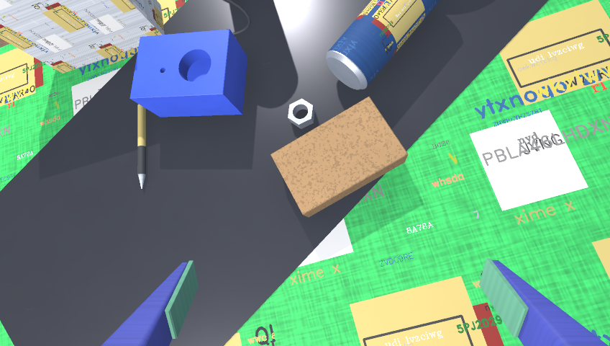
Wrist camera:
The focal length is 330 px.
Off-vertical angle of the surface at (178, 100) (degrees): 0 deg
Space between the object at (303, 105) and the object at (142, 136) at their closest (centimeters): 17.5 centimeters
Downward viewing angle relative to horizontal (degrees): 74 deg
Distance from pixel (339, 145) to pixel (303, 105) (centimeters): 6.9 centimeters
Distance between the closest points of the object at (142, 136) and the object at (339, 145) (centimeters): 15.8 centimeters
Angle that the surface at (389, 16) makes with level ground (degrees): 17 deg
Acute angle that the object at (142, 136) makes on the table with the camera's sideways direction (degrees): 83 deg
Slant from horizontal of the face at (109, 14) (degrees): 90 deg
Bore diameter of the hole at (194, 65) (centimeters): 3.6 centimeters
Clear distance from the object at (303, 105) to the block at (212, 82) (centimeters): 5.8 centimeters
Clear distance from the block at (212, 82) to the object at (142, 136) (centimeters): 1.7 centimeters
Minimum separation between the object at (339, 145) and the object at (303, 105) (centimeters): 1.9 centimeters
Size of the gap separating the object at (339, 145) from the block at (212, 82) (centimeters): 7.3 centimeters
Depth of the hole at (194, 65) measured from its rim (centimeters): 1.7 centimeters
